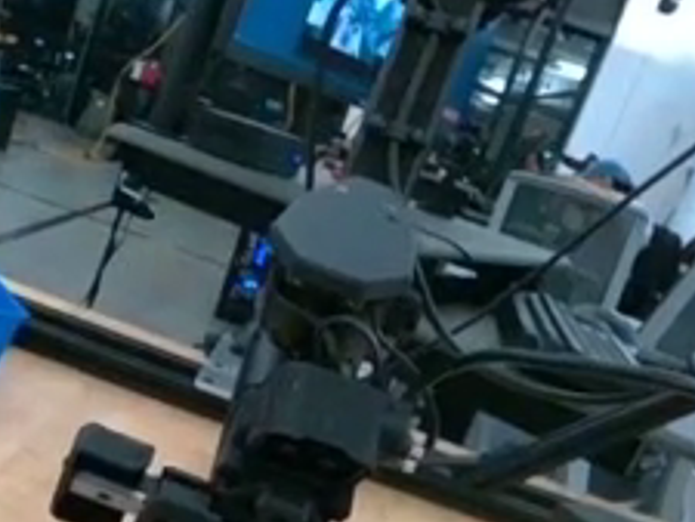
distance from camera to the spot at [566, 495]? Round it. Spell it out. Eighty-four centimetres.
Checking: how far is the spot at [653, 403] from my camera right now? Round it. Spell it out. Seventy-five centimetres.
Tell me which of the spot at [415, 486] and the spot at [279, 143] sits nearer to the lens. The spot at [415, 486].
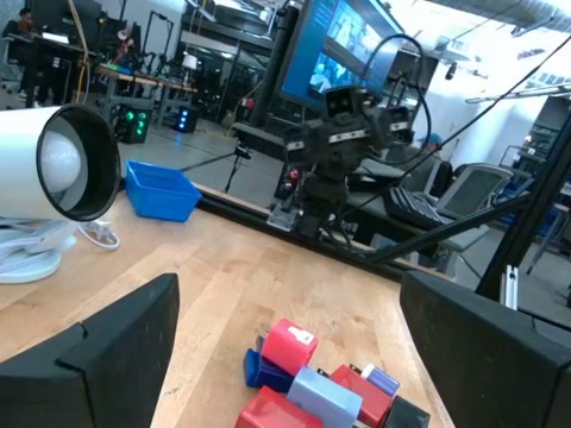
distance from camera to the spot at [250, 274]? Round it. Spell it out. Fifty-seven centimetres.
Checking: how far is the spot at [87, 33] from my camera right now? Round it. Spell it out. Three hundred forty-seven centimetres.
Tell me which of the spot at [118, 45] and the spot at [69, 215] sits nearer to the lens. The spot at [69, 215].
